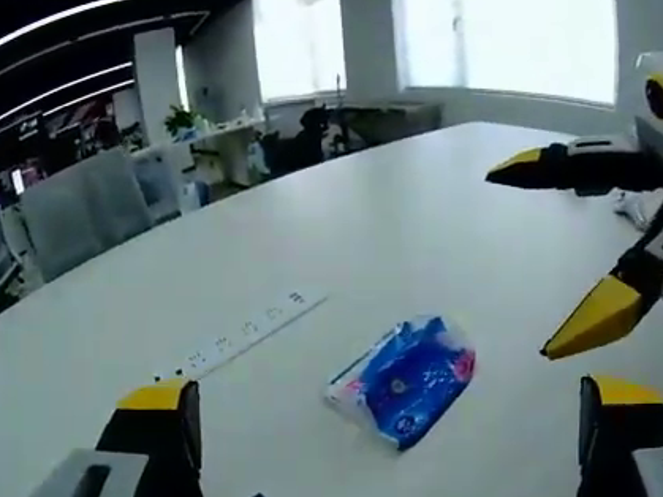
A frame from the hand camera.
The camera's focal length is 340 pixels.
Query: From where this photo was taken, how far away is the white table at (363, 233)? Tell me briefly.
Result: 24.6 inches or so.
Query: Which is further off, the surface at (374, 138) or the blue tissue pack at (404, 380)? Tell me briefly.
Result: I'd go with the surface at (374, 138).
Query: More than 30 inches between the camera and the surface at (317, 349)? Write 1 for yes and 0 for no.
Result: 0
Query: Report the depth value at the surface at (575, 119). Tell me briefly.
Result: Looks like 61.5 inches.
